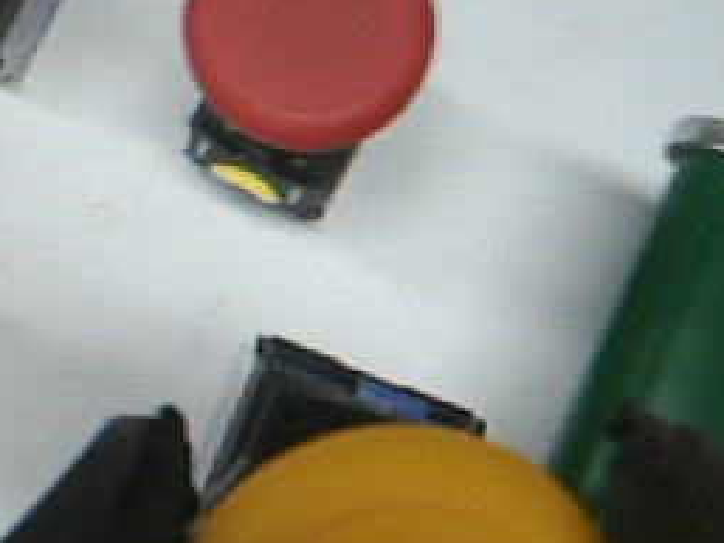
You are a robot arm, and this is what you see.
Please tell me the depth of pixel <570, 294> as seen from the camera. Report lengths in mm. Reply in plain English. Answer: The range from the camera to pixel <570, 294> is 280 mm.
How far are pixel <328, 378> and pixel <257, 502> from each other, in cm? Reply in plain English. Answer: distance from pixel <328, 378> to pixel <257, 502> is roughly 6.7 cm
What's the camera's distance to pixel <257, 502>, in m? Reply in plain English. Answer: The distance from the camera to pixel <257, 502> is 0.112 m.
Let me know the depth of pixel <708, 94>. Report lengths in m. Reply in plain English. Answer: The depth of pixel <708, 94> is 0.287 m.
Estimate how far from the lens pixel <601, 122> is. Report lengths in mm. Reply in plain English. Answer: Pixel <601, 122> lies at roughly 284 mm from the camera.
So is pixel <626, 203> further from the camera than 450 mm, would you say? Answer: No
